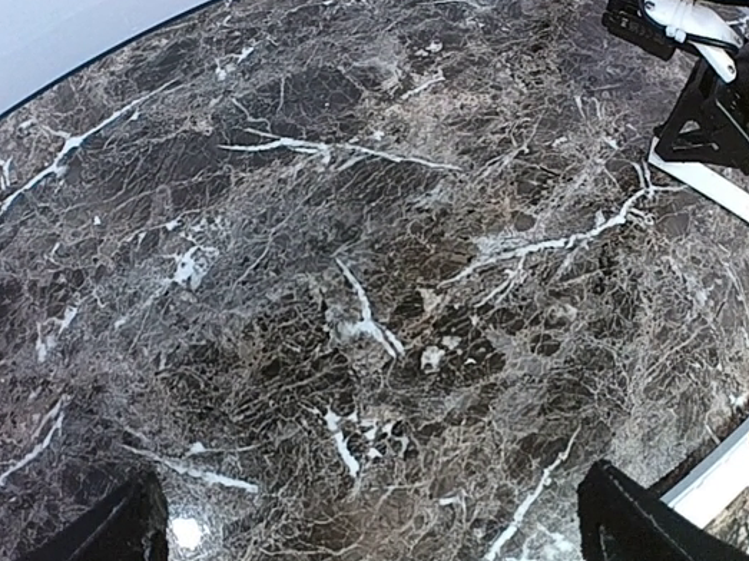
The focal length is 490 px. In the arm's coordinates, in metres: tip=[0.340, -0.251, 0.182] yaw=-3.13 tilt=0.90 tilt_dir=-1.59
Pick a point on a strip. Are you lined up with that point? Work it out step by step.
Strip: pixel (719, 189)
Spot straight below the gripper: (361, 488)
Offset right in the image ≈ 0.295 m
Offset up in the image ≈ 0.192 m
Image right, in the arm's axes = (cos(yaw), sin(yaw)) = (cos(-3.13), sin(-3.13)) = (-1.000, -0.012)
Image up, in the arm's axes = (-sin(yaw), cos(yaw)) = (0.012, -1.000)
Move = offset right · image right + offset up · image up = 0.295 · (-1.000, -0.012) + 0.192 · (0.012, -1.000) = (-0.293, -0.196) m
Target = tip + move = (0.340, -0.251) + (-0.293, -0.196) = (0.047, -0.447) m
Distance to move = √((-0.293)² + (-0.196)²) = 0.353 m
Lined up (within 0.02 m)? 0.353 ≥ 0.02, so no
